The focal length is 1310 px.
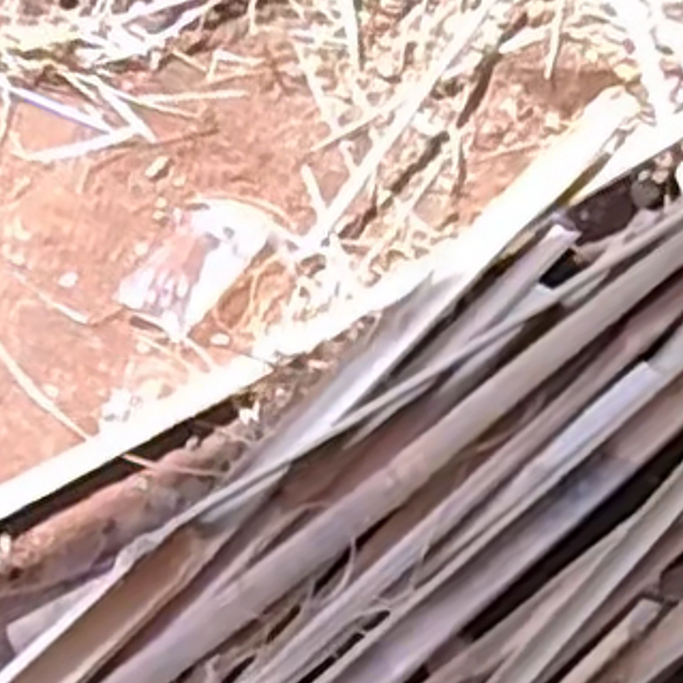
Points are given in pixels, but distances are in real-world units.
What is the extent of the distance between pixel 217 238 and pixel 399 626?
1.130 ft

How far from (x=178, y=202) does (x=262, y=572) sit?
1.086 ft

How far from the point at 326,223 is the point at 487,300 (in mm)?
144

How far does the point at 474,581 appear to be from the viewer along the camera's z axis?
0.801 metres

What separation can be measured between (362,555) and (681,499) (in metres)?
0.206

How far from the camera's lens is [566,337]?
88.7cm

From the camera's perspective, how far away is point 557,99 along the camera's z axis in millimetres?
1037

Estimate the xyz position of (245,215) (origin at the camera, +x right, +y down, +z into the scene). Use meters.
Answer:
(-0.070, -0.094, 1.008)

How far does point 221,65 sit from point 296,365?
0.311m

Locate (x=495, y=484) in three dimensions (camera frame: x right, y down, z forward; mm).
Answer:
(99, 92, 830)

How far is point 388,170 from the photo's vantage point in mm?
1029

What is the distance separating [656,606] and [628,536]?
0.049 metres

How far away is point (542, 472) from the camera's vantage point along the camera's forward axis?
2.726 feet

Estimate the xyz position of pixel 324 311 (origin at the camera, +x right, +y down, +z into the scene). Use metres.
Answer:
(-0.011, -0.021, 0.953)

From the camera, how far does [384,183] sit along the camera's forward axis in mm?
1021

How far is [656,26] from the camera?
1.048 metres

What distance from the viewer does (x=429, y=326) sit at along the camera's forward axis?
2.985 ft

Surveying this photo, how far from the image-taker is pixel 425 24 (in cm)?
109.9
